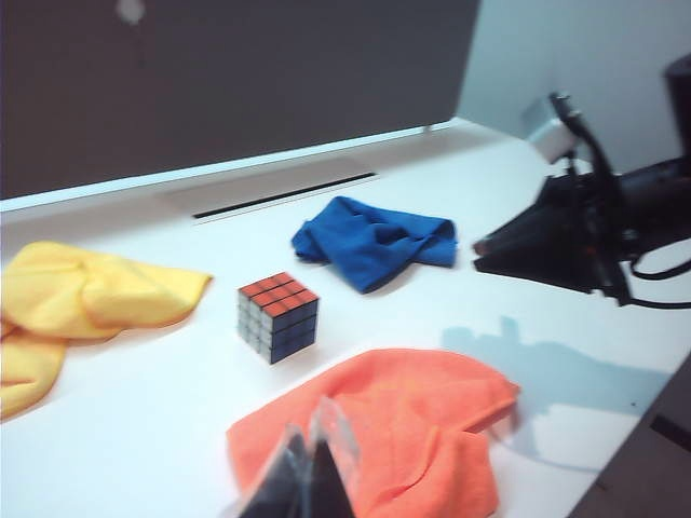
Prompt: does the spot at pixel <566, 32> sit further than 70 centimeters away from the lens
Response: Yes.

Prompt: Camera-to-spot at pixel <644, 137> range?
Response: Around 107.0 centimeters.

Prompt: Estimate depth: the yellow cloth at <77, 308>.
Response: Around 44.9 centimeters.

